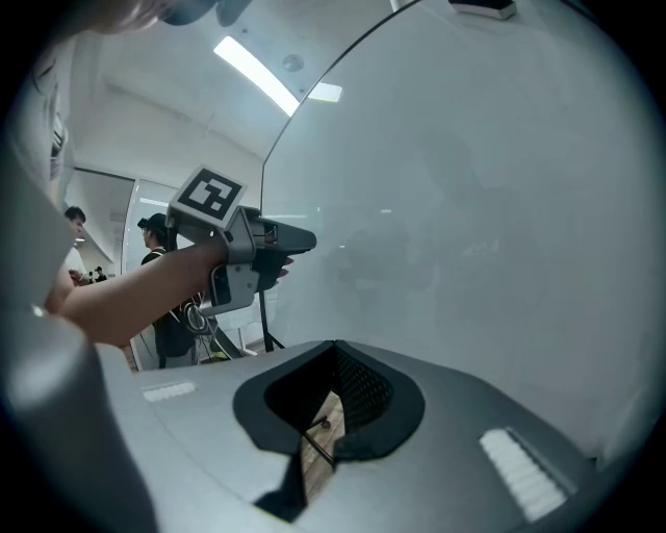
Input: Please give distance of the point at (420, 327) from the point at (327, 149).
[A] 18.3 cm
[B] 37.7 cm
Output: B
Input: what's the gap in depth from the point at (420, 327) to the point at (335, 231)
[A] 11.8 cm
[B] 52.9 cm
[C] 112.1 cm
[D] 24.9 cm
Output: A
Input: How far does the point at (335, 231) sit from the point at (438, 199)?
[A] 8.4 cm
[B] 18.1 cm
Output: B
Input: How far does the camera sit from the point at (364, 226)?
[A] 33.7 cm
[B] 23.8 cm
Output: B
